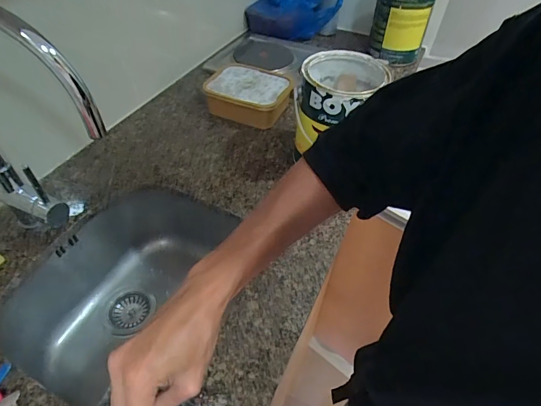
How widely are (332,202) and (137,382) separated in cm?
24.5

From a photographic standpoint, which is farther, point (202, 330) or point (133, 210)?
point (133, 210)

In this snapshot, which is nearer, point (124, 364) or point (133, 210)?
point (124, 364)

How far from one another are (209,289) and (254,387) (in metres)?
0.224

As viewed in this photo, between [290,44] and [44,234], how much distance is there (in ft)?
2.765

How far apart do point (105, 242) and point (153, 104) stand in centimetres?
35.3

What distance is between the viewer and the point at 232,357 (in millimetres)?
492

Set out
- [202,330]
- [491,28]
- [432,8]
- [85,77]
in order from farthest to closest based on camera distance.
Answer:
[491,28] > [432,8] > [85,77] > [202,330]

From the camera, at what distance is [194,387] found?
297mm

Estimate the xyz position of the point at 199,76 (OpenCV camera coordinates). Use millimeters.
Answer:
(-188, -334, 928)

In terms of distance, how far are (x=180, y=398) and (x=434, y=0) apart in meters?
1.069

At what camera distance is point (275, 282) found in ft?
1.870

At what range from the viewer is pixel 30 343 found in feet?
2.021

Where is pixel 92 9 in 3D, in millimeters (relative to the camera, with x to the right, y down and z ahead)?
(-372, -404, 734)

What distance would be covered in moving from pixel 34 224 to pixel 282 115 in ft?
1.818

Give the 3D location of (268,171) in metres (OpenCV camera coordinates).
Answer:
(-0.003, -0.065, 0.736)

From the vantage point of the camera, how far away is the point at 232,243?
34.4cm

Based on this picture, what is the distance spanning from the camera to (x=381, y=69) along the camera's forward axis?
2.196ft

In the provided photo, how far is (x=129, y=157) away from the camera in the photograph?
29.26 inches

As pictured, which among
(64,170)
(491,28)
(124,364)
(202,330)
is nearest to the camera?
(124,364)

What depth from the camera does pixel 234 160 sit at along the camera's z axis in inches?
29.72

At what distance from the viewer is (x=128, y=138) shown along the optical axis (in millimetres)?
766

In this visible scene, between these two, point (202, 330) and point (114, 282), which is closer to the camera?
point (202, 330)
